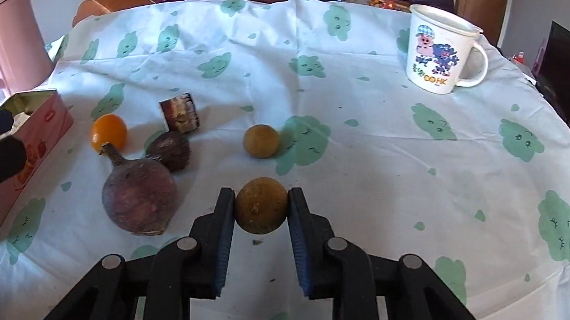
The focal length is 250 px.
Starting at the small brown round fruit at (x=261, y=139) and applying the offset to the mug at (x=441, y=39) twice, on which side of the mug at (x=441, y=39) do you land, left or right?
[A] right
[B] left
A
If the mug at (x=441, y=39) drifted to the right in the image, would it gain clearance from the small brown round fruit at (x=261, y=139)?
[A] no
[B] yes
B
